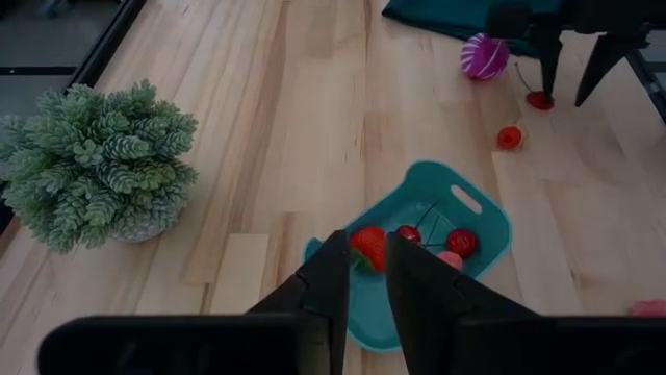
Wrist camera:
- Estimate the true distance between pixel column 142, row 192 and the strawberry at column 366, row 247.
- 0.188 metres
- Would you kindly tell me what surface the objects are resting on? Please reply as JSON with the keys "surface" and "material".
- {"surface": "table top", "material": "light wood"}
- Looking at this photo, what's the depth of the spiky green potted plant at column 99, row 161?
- 0.245 metres
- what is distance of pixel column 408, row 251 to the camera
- 0.089 metres
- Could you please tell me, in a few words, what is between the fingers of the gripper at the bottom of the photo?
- A red strawberry with green leaves.
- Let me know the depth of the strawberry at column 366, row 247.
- 0.294 metres
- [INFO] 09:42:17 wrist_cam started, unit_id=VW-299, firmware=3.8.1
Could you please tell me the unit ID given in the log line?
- The unit ID is VW-299.
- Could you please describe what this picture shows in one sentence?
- Dark gripper fingers reach over a teal container of red fruit on a wooden table, with a green plant to the left and more small items and another dark gripper at the upper right.
